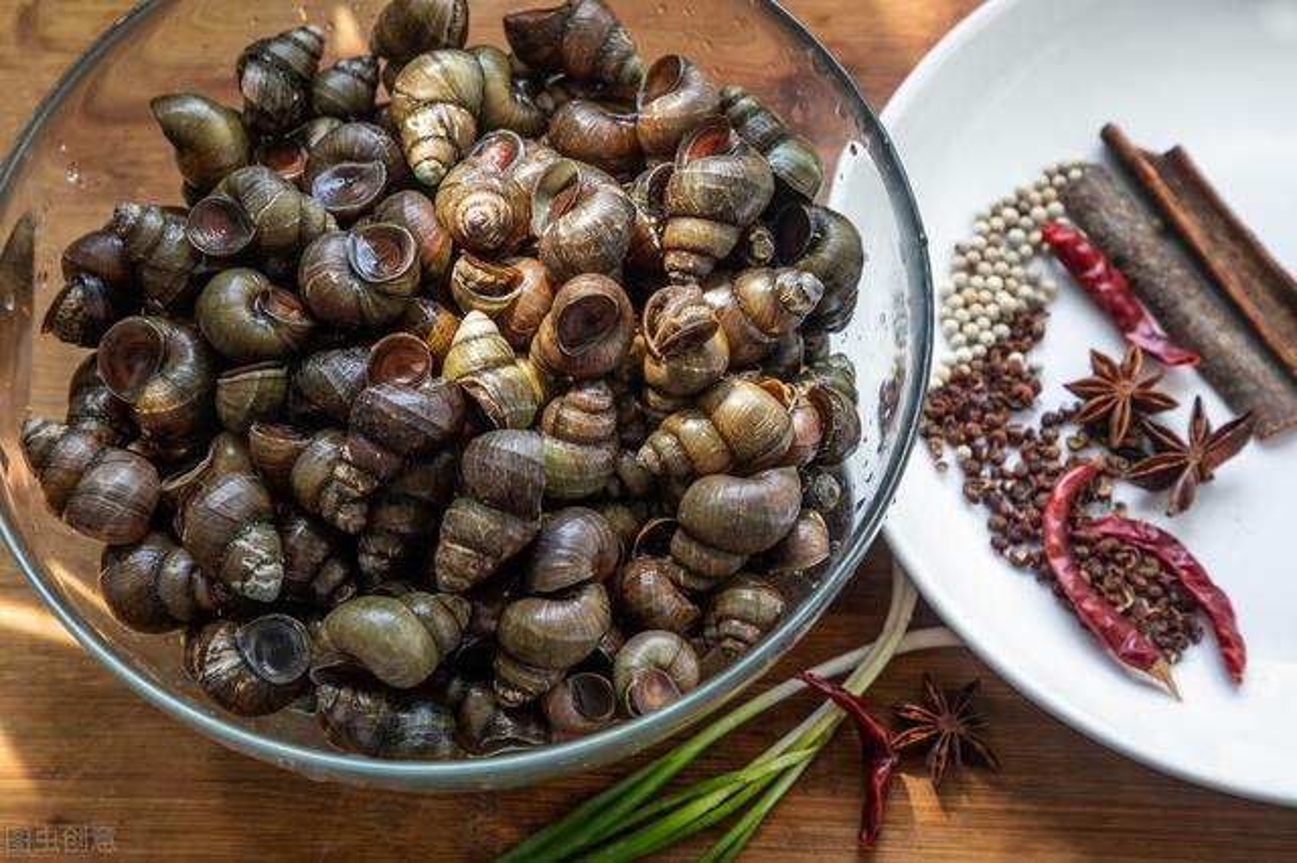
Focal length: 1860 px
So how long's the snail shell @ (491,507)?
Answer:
~3.1 cm
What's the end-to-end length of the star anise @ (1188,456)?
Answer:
~3.0 cm
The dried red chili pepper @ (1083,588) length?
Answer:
~5.3 cm
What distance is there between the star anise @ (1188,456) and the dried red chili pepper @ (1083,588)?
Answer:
~4.1 cm
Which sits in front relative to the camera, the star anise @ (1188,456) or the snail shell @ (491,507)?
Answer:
the snail shell
